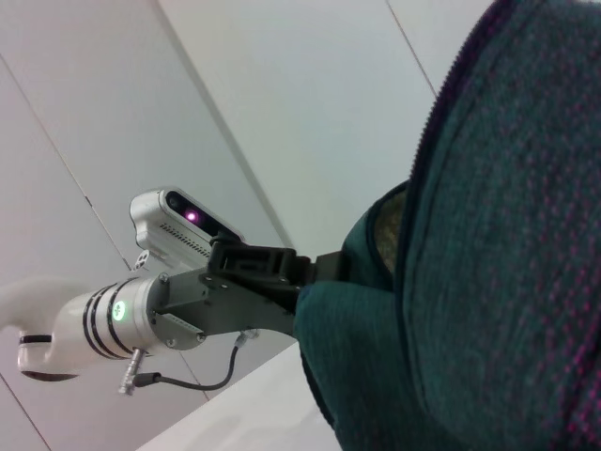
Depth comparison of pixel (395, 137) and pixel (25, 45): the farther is pixel (25, 45).
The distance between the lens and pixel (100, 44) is 1.35m.
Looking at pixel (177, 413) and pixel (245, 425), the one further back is pixel (177, 413).
